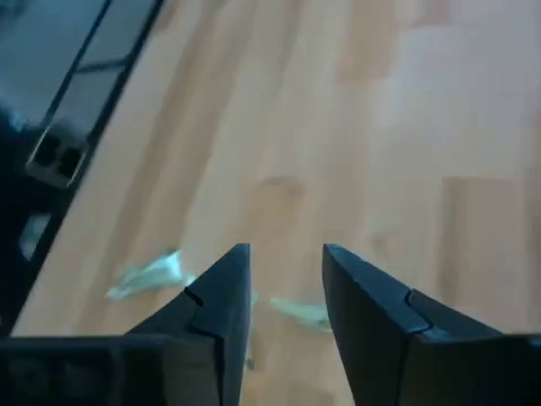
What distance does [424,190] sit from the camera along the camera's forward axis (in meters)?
0.23

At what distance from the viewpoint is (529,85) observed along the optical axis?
230mm

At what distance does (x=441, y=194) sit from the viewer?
222 mm

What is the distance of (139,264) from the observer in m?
0.28

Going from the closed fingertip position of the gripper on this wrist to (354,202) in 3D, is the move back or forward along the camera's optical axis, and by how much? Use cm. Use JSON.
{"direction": "forward", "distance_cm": 13.0}

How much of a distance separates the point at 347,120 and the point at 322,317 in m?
0.14

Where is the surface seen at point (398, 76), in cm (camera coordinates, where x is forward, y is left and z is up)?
(26.9, -9.3, 9.2)

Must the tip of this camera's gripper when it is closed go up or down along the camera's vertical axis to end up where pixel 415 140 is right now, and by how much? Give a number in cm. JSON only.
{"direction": "up", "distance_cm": 5.9}

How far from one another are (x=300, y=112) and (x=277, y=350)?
173mm

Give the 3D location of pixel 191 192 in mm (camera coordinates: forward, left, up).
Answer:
(294, 64, 9)

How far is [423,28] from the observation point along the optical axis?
27.8 centimetres

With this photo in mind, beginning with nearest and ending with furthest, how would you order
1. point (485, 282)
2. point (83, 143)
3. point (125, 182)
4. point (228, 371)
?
point (228, 371) < point (485, 282) < point (125, 182) < point (83, 143)

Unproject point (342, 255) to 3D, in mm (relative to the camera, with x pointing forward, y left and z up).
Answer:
(99, -19, -14)

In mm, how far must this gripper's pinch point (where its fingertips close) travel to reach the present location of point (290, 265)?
130

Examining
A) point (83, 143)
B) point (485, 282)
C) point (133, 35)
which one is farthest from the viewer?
point (133, 35)

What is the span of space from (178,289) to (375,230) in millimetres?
140

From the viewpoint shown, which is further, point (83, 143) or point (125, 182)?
point (83, 143)

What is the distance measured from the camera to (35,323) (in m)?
0.30

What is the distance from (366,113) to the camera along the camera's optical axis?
265 mm

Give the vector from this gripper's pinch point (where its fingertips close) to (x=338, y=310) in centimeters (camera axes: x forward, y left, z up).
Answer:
(-1.5, -1.0, -1.0)

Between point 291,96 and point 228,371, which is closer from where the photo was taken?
point 228,371

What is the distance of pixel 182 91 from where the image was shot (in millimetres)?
351

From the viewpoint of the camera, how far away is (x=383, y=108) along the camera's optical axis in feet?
0.86

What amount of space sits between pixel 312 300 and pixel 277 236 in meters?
0.05

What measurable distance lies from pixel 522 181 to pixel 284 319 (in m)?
0.16

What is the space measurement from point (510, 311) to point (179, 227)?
216mm
